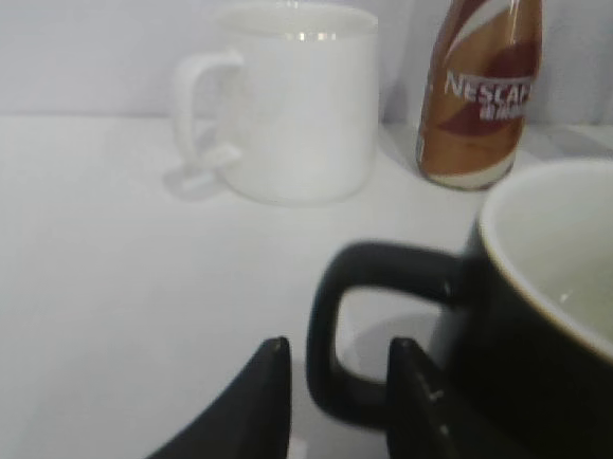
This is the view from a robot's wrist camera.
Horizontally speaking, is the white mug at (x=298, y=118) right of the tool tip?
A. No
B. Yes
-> A
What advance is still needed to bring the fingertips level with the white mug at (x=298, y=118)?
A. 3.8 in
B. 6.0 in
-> B
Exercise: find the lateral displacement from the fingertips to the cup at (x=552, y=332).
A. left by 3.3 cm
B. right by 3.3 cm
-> B
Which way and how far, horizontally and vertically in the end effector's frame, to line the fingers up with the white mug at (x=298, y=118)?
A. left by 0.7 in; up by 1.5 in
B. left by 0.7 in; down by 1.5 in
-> A
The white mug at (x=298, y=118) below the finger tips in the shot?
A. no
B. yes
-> A
